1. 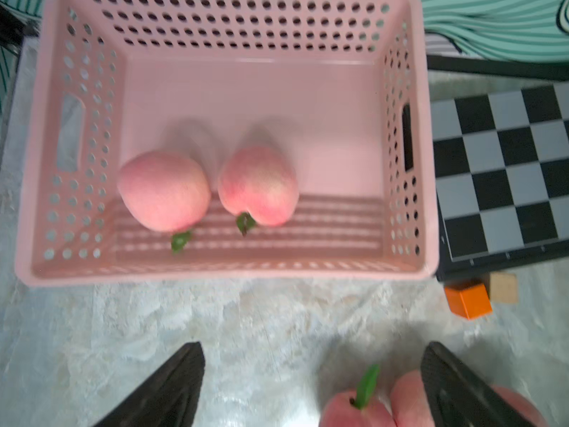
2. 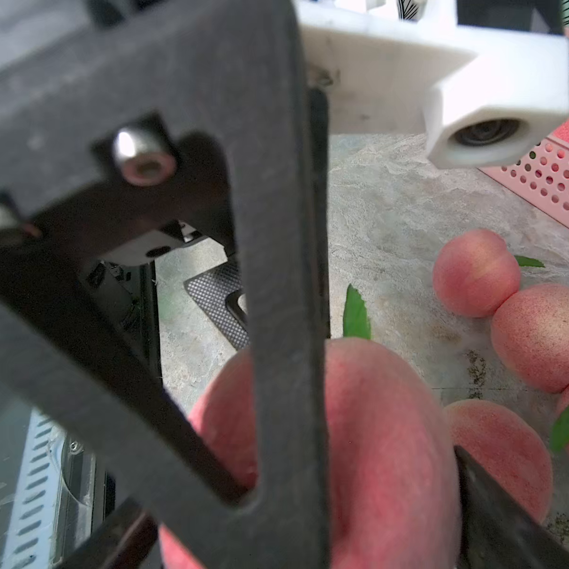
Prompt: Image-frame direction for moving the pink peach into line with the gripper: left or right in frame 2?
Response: left

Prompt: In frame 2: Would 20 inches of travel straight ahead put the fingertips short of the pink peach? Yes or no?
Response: no

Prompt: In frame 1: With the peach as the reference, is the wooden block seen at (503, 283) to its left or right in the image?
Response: right

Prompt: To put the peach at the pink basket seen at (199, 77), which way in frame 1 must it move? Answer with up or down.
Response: up

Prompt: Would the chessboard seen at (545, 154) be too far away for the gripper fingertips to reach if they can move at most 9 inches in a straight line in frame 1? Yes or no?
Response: yes

